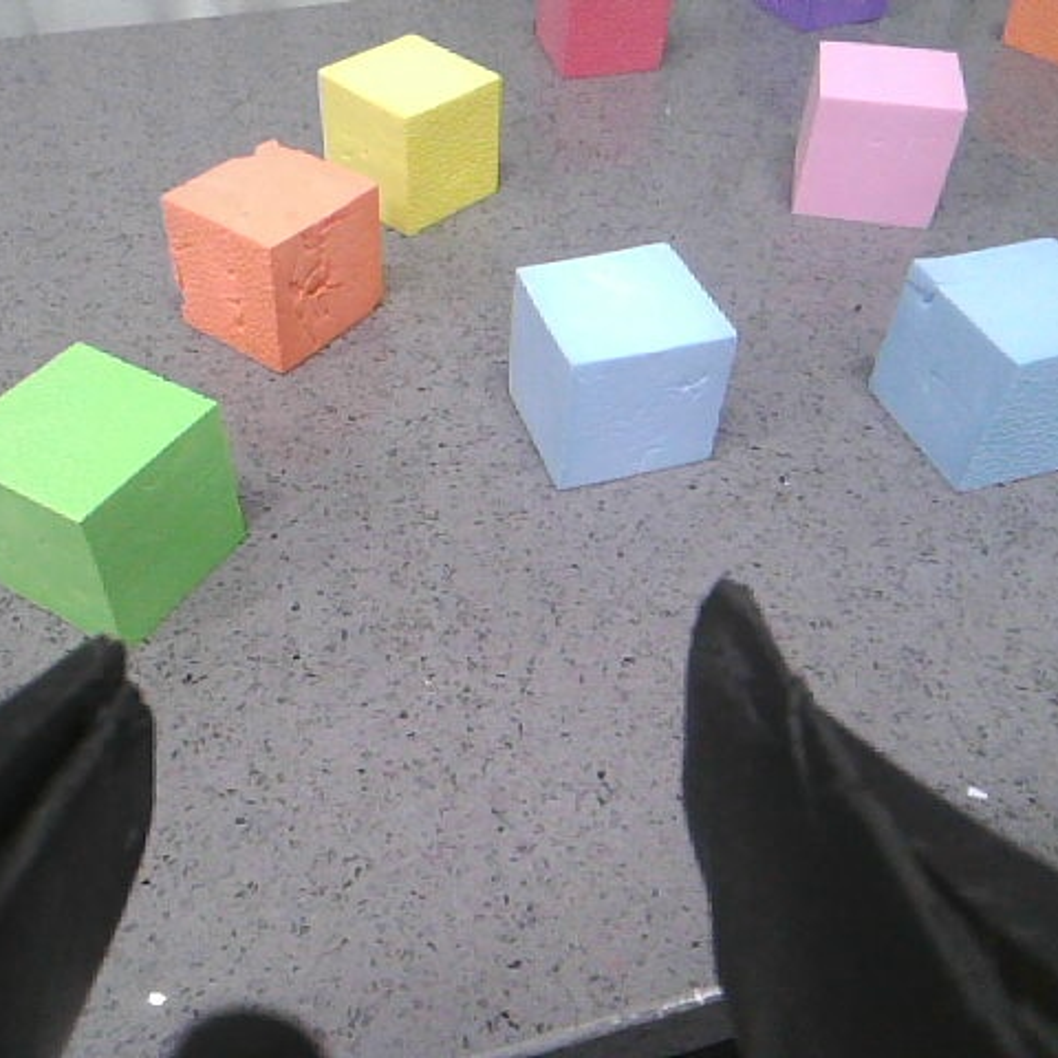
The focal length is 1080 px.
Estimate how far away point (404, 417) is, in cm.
41.9
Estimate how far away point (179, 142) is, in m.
0.57
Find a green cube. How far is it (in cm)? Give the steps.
Pixel: (93, 479)
Endpoints: (26, 380), (182, 599)
Apparent size = √((182 - 26)² + (599 - 380)²) = 269 px
True size ≈ 8.4 cm
Depth = focal length × true size / apparent size = 1080 × 8.4 / 269 = 33.7 cm
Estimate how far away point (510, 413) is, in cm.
42.0
